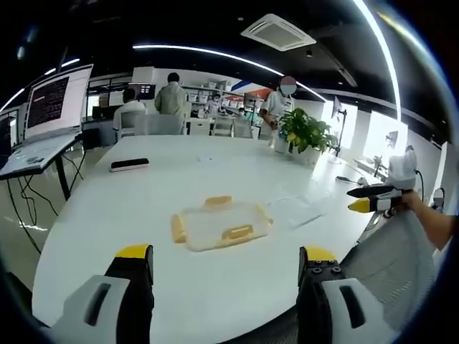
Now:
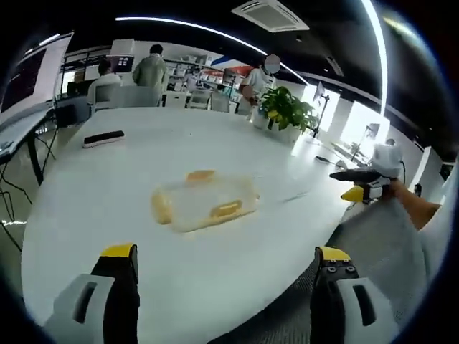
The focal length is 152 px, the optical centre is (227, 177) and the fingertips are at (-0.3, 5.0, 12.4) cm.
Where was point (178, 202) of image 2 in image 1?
[193, 225]
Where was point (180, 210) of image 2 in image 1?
[195, 232]
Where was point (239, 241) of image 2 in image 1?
[249, 262]
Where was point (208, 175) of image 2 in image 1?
[224, 201]
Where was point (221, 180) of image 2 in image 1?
[235, 205]
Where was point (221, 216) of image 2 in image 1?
[234, 238]
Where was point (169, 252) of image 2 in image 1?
[182, 268]
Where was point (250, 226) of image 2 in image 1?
[261, 249]
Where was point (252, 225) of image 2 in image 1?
[263, 248]
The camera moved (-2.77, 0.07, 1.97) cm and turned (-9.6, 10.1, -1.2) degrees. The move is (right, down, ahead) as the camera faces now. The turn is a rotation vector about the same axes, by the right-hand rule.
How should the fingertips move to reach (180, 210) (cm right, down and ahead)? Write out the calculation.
Same point in image 1: (195, 232)
Lens distortion: small
With the camera's turn undone = (195, 232) rotated by (9.6, -10.1, 1.2) degrees = (167, 206)
Parallax in x = 167 - 180 = -13 px
Pixels from centre = 167 - 227 = -60 px
Depth = (focal length × move right - pixels from centre × move ahead) / parallax = (152 × (-2.77) - (-60) × 1.97) / (-13) = (-421.04 - (-118.2)) / (-13) = -302.84 / (-13) = 23.3 cm
Right of the camera ≈ -7.7 cm
Down from the camera ≈ 5.3 cm
Offset = (right, down, depth) - fingertips = (-7.7, 5.3, 23.3) - (-0.3, 5.0, 12.4) = (-7.4, 0.3, 10.9) cm
Between the fingers? no
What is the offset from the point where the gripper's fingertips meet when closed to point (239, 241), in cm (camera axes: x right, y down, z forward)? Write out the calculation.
Same point in image 1: (249, 262)
Lens distortion: noticeable, but triangulation still works here
With the camera's turn undone = (249, 262) rotated by (9.6, -10.1, 1.2) degrees = (220, 231)
Parallax in x = 220 - 239 = -19 px
Pixels from centre = 220 - 227 = -7 px
Depth = (focal length × move right - pixels from centre × move ahead) / parallax = (152 × (-2.77) - (-7) × 1.97) / (-19) = (-421.04 - (-13.79)) / (-19) = -407.25 / (-19) = 21.4 cm
Right of the camera ≈ 1.8 cm
Down from the camera ≈ 9.6 cm
Offset = (right, down, depth) - fingertips = (1.8, 9.6, 21.4) - (-0.3, 5.0, 12.4) = (2.1, 4.6, 9.0) cm
Between the fingers? no
